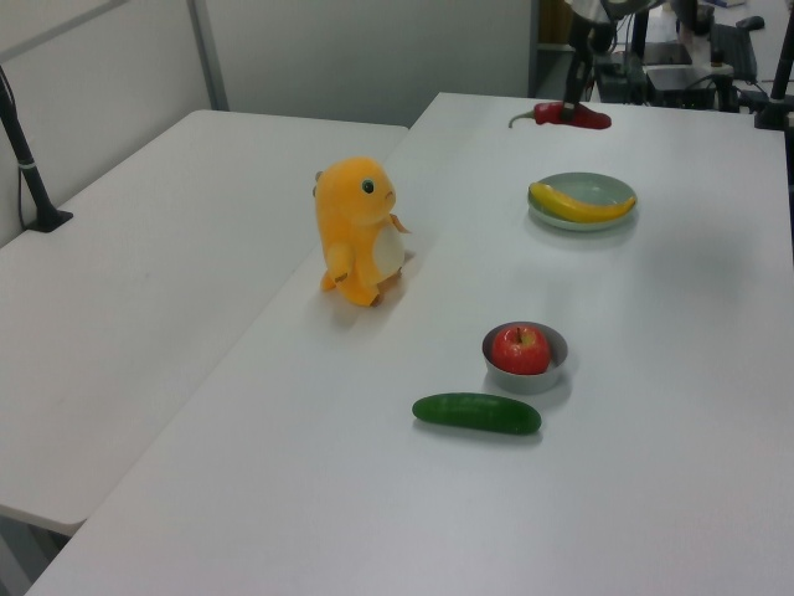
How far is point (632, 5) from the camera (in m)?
1.06
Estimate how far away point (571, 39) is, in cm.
124.7
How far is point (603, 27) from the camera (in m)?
1.22
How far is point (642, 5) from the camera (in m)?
1.05
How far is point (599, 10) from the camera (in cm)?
118.7
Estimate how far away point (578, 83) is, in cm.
124.9
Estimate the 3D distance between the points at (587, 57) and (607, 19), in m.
0.07
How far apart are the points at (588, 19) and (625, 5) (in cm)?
14.7
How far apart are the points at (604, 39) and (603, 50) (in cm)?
2.0
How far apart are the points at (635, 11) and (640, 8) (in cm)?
0.8
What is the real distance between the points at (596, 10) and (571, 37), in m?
0.07
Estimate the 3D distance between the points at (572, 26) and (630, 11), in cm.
18.4
